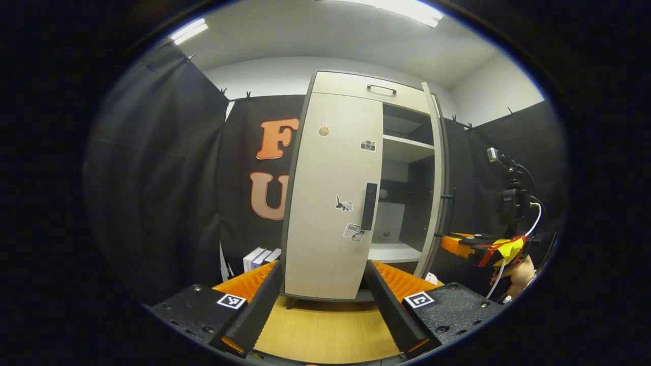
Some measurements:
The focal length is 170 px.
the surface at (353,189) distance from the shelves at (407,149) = 31.7 centimetres
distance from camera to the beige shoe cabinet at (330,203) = 46.9 centimetres
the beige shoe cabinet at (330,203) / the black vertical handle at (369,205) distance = 11.1 centimetres
